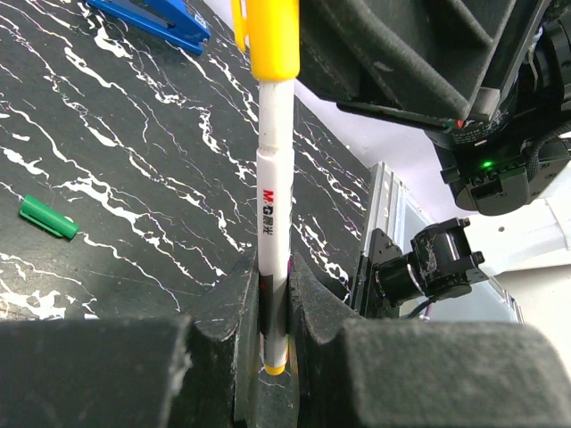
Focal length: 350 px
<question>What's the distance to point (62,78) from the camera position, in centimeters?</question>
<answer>About 32.3 centimeters.</answer>
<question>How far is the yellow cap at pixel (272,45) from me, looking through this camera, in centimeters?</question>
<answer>About 7.7 centimeters.</answer>
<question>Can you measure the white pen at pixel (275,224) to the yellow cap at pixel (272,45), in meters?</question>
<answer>About 0.045 meters.</answer>
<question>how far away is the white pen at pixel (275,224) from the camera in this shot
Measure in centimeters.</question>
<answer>About 9.7 centimeters.</answer>
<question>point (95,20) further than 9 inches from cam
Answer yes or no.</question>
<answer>Yes.</answer>
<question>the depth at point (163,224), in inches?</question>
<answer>About 12.8 inches.</answer>
